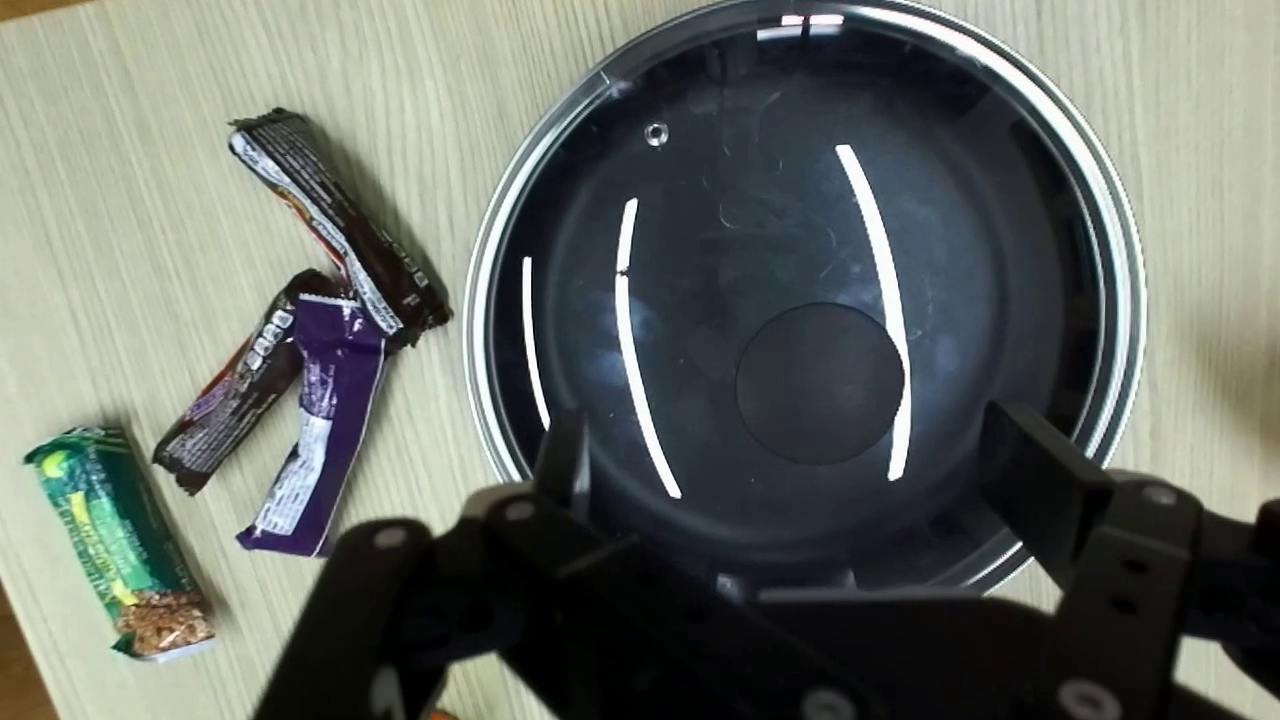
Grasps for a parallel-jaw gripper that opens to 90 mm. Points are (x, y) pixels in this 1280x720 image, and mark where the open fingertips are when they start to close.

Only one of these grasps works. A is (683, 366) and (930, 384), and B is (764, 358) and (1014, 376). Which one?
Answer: A

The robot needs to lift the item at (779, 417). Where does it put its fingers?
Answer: [[717, 424], [900, 308]]

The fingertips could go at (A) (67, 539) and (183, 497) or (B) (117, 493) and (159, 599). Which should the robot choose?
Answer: A

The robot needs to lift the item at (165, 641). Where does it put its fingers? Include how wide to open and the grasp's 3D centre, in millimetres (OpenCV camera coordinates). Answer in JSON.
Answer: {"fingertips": [[67, 553], [206, 527]], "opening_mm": 84, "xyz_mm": [-280, 104, 400]}

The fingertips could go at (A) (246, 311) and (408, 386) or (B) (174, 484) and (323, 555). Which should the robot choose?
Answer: A

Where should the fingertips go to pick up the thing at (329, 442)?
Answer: [[241, 317], [397, 397]]

